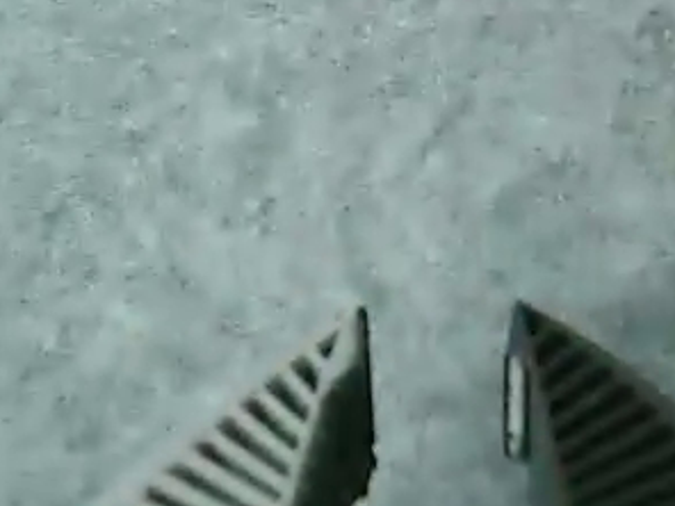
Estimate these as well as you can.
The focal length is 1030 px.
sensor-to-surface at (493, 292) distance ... 7.3 inches
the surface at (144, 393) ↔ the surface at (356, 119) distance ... 2.6 inches
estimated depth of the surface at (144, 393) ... 7.7 inches
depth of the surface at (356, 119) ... 8.1 inches
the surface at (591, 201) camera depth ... 7.4 inches
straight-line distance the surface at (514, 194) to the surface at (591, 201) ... 0.6 inches
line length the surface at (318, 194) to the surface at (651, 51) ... 2.8 inches
